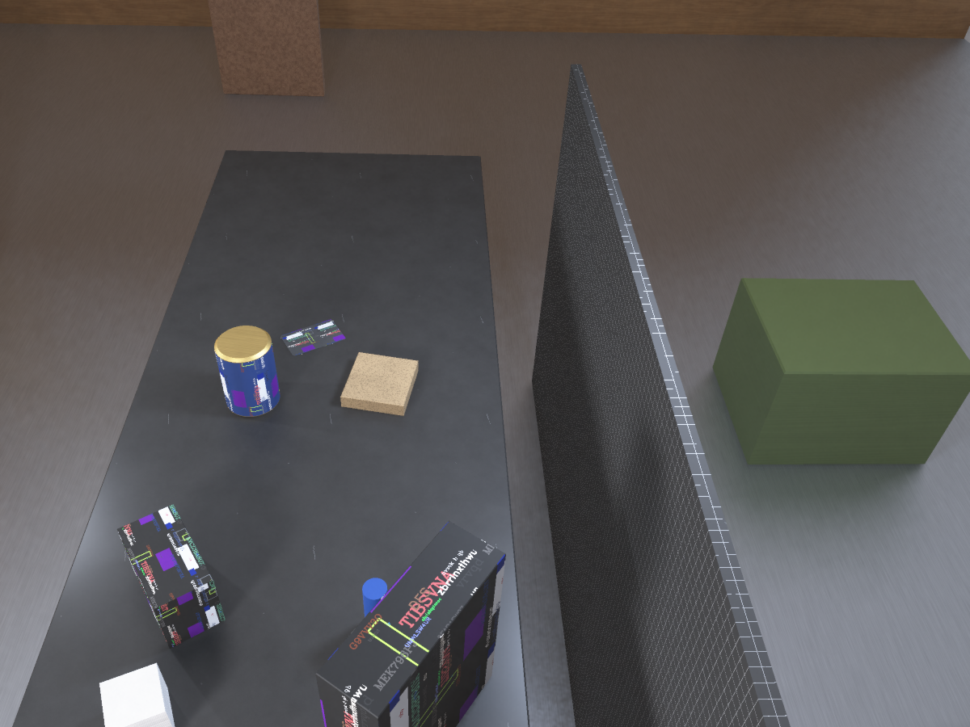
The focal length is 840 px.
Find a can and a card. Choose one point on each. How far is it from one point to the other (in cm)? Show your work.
Can: pixel (247, 371), depth ~ 109.7 cm
Card: pixel (312, 338), depth ~ 128.5 cm
Offset in the image plane ~ 6.7 cm
Depth offset = 128.5 - 109.7 = 18.8 cm
Straight-line distance = sqrt(offset in the image plane**2 + depth offset**2) = sqrt(6.7**2 + 18.8**2) = 20.0 cm
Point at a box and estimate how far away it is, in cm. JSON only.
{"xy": [421, 641], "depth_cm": 67.8}
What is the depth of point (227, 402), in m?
1.155
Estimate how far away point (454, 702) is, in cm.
80.9
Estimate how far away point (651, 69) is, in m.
3.714
